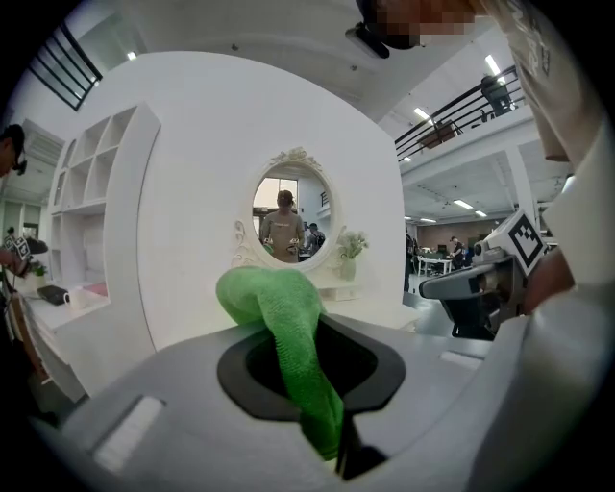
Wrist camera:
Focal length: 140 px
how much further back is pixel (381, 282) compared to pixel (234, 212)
266 mm more distance.

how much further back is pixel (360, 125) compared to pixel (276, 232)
204 mm more distance.

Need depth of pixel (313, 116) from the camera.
About 869 mm.

